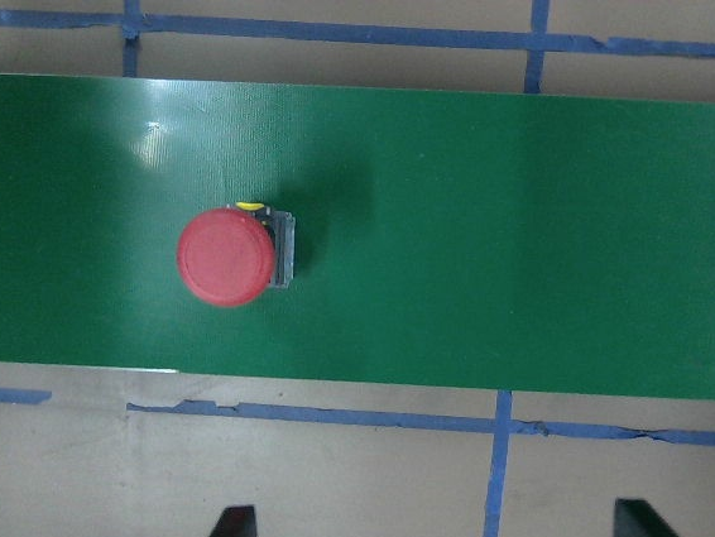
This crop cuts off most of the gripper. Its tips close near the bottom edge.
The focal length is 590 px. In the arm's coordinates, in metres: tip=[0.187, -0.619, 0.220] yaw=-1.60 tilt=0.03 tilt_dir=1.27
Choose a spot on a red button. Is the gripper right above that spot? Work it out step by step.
Red button: pixel (226, 258)
Going straight down, the gripper lands at: (419, 382)
Gap right in the image: about -0.077 m
Gap up in the image: about 0.070 m
Image right, in the arm's axes = (cos(yaw), sin(yaw)) = (cos(-1.60), sin(-1.60)) = (-0.029, -1.000)
Image up, in the arm's axes = (-sin(yaw), cos(yaw)) = (1.000, -0.029)
Move = gap right * image right + gap up * image up = -0.077 * (-0.029, -1.000) + 0.070 * (1.000, -0.029) = (0.072, 0.075) m
Goal = tip + move = (0.187, -0.619) + (0.072, 0.075) = (0.259, -0.544) m
Distance to move = sqrt(0.072^2 + 0.075^2) = 0.104 m
Lined up (within 0.02 m)? 0.104 >= 0.02, so no
